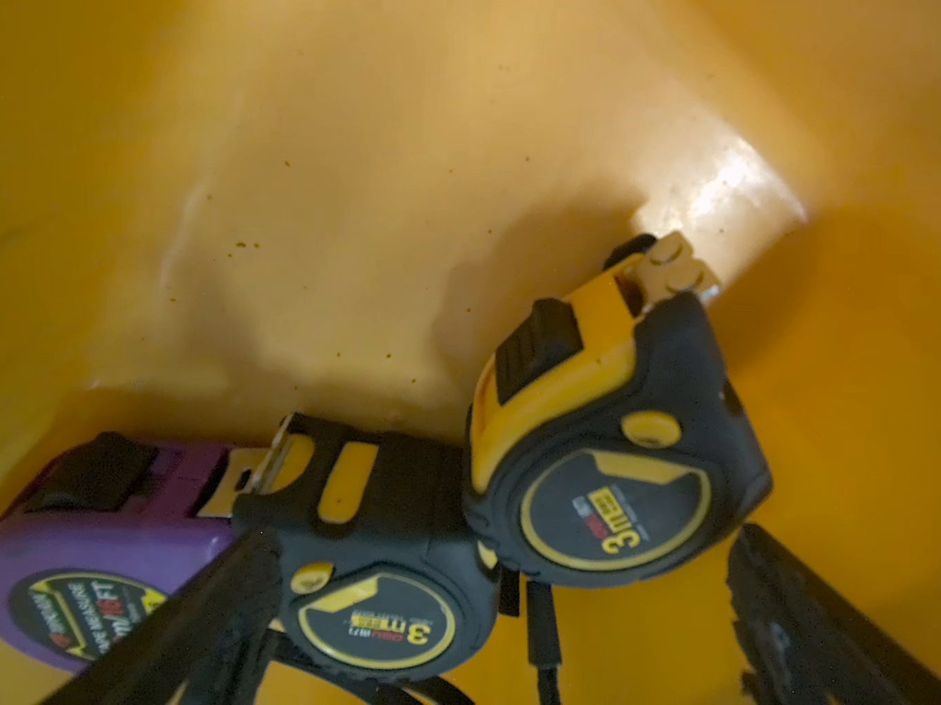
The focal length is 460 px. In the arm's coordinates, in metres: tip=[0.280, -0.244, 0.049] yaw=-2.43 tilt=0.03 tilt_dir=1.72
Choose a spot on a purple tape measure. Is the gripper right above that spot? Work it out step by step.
Purple tape measure: at (87, 564)
Going straight down, the gripper lands at: (505, 538)
Error right in the image: about -0.097 m
Error up in the image: about -0.015 m
Image right, in the arm's axes = (cos(yaw), sin(yaw)) = (cos(-2.43), sin(-2.43)) = (-0.757, -0.653)
Image up, in the arm's axes = (-sin(yaw), cos(yaw)) = (0.653, -0.757)
Move = error right * image right + error up * image up = -0.097 * (-0.757, -0.653) + (-0.015) * (0.653, -0.757) = (0.064, 0.075) m
Target = tip + move = (0.280, -0.244) + (0.064, 0.075) = (0.344, -0.169) m
Distance to move = sqrt(0.064^2 + 0.075^2) = 0.099 m
Lined up (within 0.02 m)? 0.099 >= 0.02, so no
